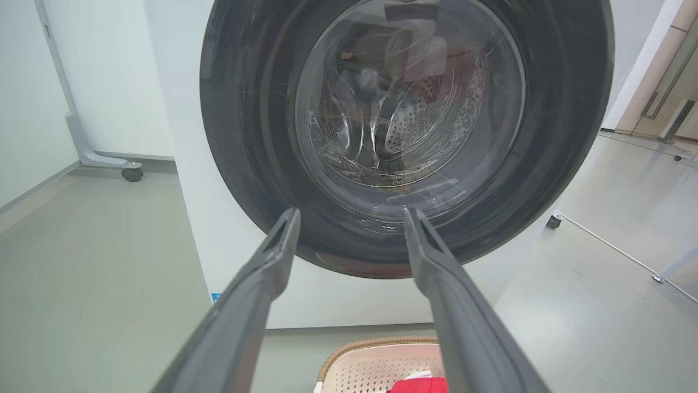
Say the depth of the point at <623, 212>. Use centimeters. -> 131.4 cm
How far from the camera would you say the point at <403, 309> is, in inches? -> 22.8 in
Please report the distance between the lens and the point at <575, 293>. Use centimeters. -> 80.8 cm
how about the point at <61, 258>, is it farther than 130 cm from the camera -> no
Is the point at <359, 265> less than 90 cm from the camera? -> yes
